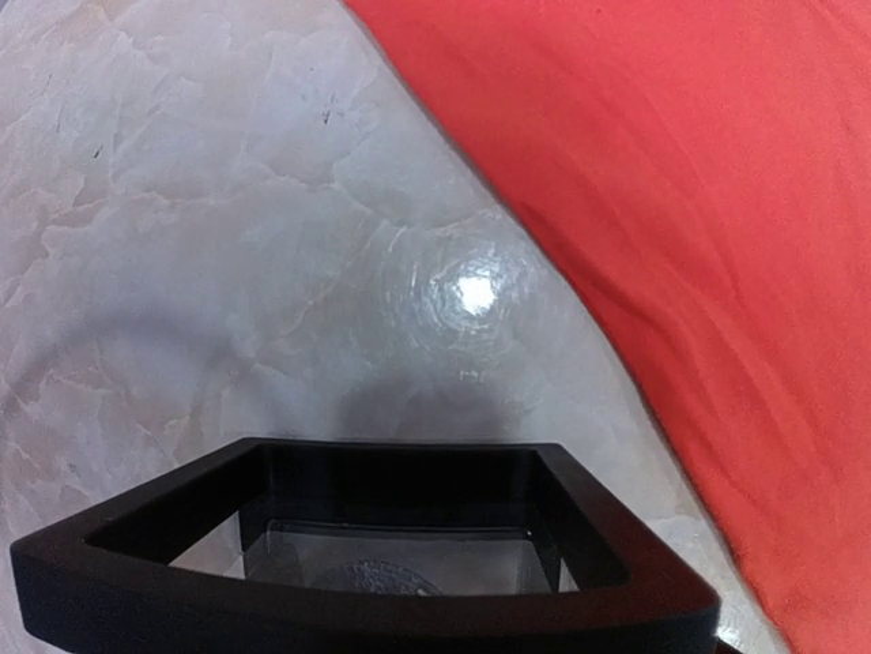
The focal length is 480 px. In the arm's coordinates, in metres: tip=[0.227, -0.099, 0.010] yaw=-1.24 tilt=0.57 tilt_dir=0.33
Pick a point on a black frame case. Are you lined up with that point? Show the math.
Black frame case: at (355, 615)
Spot straight below the gripper: (442, 559)
Error right in the picture ≈ -0.007 m
Error up in the picture ≈ 0.018 m (measured in the arm's xy plane; from this camera angle, the point appears below the landing spot)
Picture right, in the arm's axes = (cos(yaw), sin(yaw)) = (cos(-1.24), sin(-1.24)) = (0.325, -0.946)
Picture up, in the arm's axes = (-sin(yaw), cos(yaw)) = (0.946, 0.325)
Move = error right × picture right + error up × picture up = -0.007 × (0.325, -0.946) + 0.018 × (0.946, 0.325) = (0.015, 0.012) m
New position = tip + move = (0.227, -0.099) + (0.015, 0.012) = (0.242, -0.087) m
Length of the move = √(0.015² + 0.012²) = 0.019 m
Lined up (within 0.02 m)? 0.019 < 0.02, so yes
